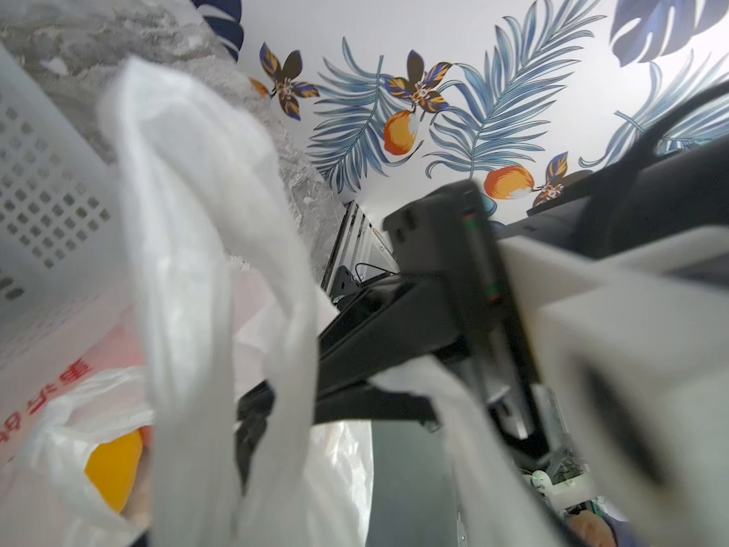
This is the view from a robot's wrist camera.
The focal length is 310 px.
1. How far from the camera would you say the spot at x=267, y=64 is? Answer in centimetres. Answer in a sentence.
The photo places the spot at x=267, y=64 at a depth of 59.6 centimeters.
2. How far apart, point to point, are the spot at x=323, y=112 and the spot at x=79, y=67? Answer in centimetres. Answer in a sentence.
The spot at x=79, y=67 lies at a distance from the spot at x=323, y=112 of about 40.9 centimeters.
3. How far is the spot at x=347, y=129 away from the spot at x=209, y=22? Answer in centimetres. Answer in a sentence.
A straight line from the spot at x=347, y=129 to the spot at x=209, y=22 would be 31.7 centimeters long.
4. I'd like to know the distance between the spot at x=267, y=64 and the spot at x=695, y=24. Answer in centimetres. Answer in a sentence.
Taking depth into account, the spot at x=267, y=64 and the spot at x=695, y=24 are 72.0 centimeters apart.
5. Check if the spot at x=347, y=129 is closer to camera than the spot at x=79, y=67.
no
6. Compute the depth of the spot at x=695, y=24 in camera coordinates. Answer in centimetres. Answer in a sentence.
The camera depth at the spot at x=695, y=24 is 46.0 centimeters.
